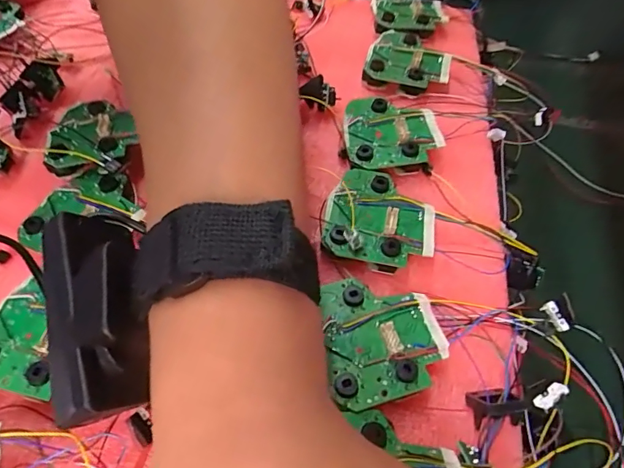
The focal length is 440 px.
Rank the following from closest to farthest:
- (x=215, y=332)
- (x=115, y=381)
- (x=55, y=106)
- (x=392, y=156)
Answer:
(x=215, y=332) → (x=115, y=381) → (x=392, y=156) → (x=55, y=106)

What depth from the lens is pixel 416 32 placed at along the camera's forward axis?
1.008ft

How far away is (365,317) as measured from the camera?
19.1 centimetres

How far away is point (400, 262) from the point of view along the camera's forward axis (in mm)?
206

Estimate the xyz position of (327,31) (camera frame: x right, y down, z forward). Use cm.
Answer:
(1.2, -15.0, 32.9)

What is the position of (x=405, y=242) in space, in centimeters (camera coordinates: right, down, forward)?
(4.4, 0.4, 20.9)

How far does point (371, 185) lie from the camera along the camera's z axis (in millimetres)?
229

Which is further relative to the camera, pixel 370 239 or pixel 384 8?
pixel 384 8

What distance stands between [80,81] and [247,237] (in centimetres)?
23.7

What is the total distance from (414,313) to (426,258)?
0.101 ft

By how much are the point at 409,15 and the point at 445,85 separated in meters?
0.073

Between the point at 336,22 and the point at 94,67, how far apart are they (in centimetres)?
17.2

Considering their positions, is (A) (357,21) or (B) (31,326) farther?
(A) (357,21)

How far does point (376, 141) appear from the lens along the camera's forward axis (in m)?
0.243

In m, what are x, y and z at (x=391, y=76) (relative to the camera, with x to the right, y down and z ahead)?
(0.050, -0.099, 0.277)

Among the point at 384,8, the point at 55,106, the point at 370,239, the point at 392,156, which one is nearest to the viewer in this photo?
the point at 370,239

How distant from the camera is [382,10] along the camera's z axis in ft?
1.046

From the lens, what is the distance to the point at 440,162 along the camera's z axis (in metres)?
0.262

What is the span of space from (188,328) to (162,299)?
0.015 m

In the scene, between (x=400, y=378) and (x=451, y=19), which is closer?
(x=400, y=378)

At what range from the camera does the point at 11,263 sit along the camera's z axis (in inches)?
8.40

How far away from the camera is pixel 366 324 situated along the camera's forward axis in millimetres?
190

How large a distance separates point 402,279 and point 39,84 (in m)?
0.245
